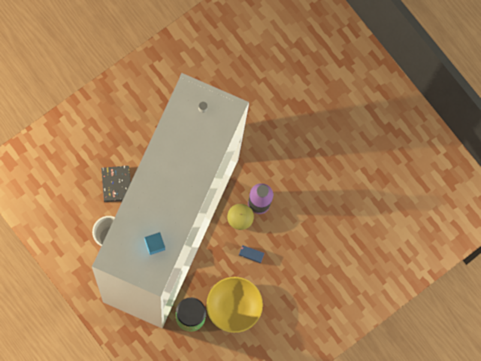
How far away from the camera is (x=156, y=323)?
393.1 centimetres

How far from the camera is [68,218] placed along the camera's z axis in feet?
13.261

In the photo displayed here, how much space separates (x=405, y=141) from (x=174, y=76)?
62.9cm

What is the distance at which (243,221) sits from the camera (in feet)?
13.128

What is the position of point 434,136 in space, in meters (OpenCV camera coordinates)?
(0.510, -0.115, 4.130)

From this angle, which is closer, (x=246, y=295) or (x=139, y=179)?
(x=139, y=179)

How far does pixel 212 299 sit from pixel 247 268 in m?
0.126

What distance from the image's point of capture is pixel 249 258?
13.184ft

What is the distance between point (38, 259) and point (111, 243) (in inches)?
24.60

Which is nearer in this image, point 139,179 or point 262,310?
point 139,179

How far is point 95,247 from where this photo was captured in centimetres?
403.0

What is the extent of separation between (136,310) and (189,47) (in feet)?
2.429

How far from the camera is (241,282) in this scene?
4.002m

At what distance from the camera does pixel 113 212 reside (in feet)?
13.288

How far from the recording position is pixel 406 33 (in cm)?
393.9

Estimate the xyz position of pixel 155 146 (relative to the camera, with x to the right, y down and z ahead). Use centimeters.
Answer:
(-18.9, -7.6, 349.0)
